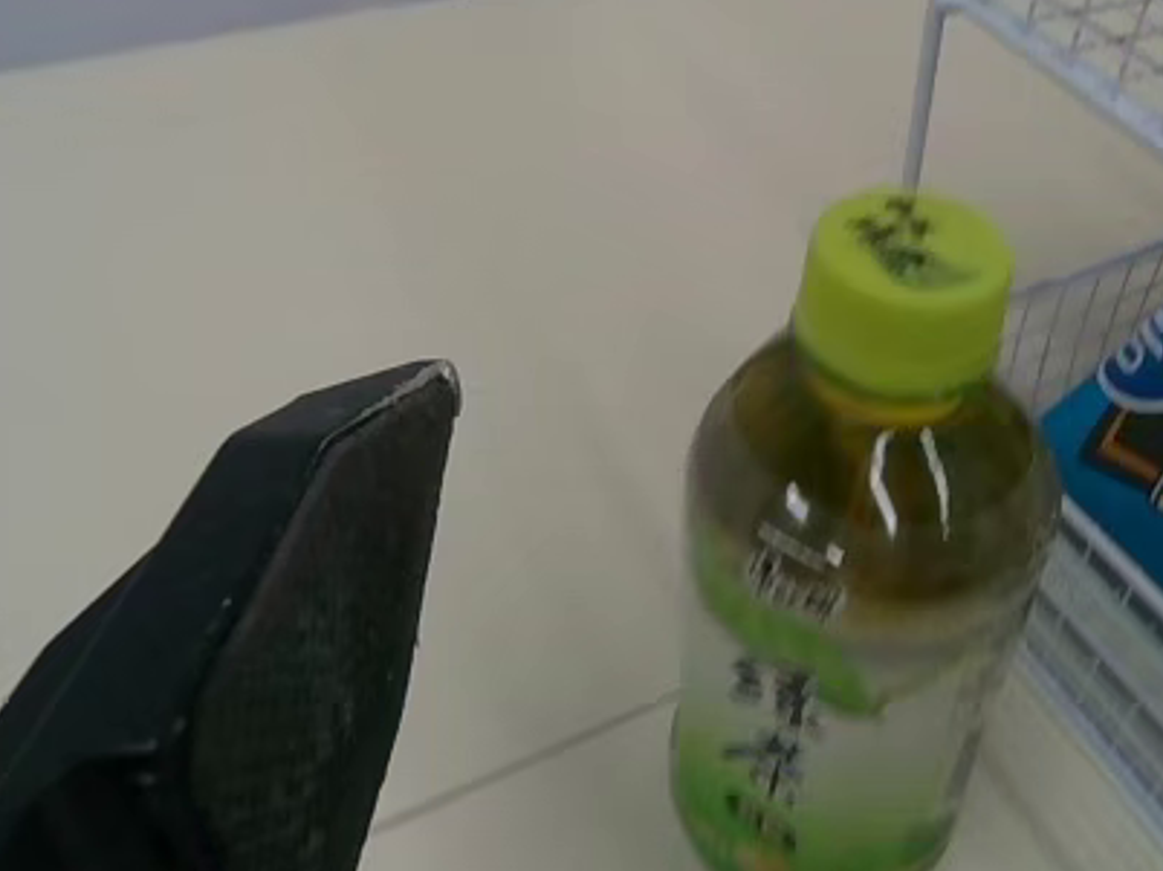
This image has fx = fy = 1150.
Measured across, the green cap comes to 2.9 cm.
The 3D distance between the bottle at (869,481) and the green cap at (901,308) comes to 3.1 cm.
